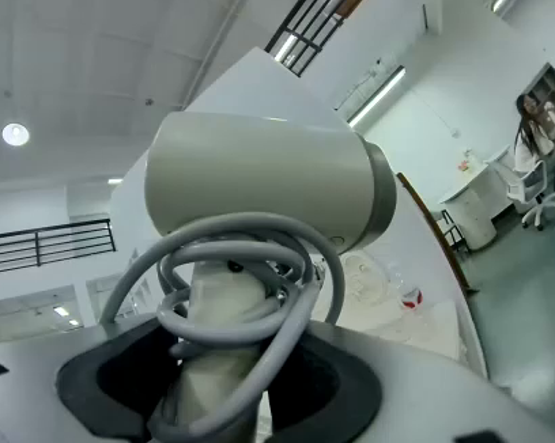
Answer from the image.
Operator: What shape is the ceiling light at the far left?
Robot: Round
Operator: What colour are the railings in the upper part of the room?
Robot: The railings are black.
Operator: Say which is nearer to the lens: pixel column 148, row 291 or pixel column 283, row 158. Reply in plain English.
Robot: Closer: pixel column 283, row 158
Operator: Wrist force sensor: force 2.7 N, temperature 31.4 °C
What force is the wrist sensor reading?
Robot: 2.7 N
Operator: Let me know whether the spot at column 260, row 184 is farther from the camera than 6 cm. Answer yes or no.
Robot: yes
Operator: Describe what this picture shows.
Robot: A tilted, wide-angle view of a bright indoor room shows a pale cylindrical device with a looped cable up close, and a person near a desk and white chairs off to the right.
